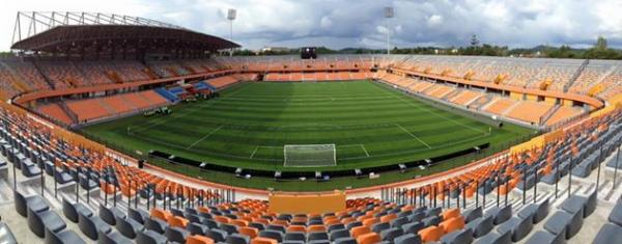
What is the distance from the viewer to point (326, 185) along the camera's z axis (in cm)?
2636

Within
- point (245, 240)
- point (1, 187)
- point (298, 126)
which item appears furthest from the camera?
point (298, 126)

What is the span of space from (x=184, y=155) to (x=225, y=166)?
5.42m

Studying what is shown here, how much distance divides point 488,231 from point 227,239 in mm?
5751

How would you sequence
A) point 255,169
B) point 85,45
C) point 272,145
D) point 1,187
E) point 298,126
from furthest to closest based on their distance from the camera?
point 85,45, point 298,126, point 272,145, point 255,169, point 1,187

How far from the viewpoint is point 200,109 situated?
54594 millimetres

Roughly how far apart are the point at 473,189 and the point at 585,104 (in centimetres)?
3290

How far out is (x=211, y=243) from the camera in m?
8.50

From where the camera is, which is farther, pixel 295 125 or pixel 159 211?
pixel 295 125

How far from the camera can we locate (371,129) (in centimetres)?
4109

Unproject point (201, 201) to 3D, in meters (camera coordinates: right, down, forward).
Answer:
(-5.04, 3.68, 18.97)

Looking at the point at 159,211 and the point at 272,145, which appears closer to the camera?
the point at 159,211

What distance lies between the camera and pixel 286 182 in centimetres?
2677

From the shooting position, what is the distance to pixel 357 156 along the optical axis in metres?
32.0

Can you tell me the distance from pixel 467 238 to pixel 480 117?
41300 millimetres

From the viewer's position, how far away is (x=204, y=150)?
33906 mm

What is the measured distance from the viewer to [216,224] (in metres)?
11.0

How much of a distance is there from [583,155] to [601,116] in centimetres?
1622

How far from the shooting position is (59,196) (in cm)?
1215

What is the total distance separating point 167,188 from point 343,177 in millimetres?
11512

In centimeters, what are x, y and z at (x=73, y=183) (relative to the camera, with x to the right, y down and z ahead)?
(-767, 197, 1327)

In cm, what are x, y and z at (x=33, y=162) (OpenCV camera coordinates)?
(-981, 143, 1455)

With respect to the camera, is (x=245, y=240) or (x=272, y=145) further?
(x=272, y=145)
